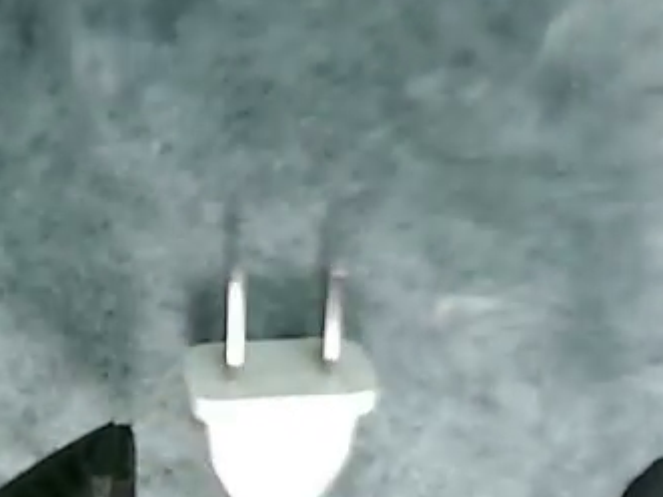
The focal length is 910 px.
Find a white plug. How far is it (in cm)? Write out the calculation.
Pixel: (279, 403)
Opposite edges: (209, 446), (371, 409)
Apparent span = sqrt((371 - 209)^2 + (446 - 409)^2) = 166 px
Real span: about 2.3 cm
Distance = focal length * real span / apparent span = 910 * 2.3 / 166 = 12.6 cm
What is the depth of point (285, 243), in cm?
12.6
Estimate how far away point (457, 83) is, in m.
0.12
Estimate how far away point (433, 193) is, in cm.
12.5
